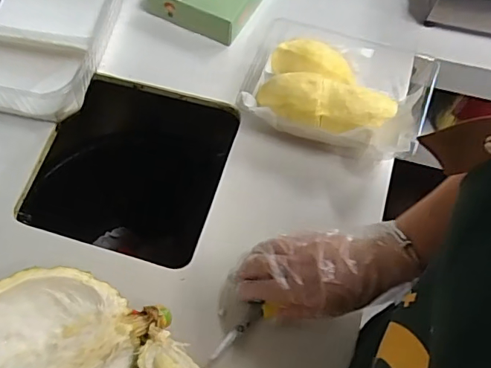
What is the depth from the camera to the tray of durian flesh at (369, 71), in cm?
59.1
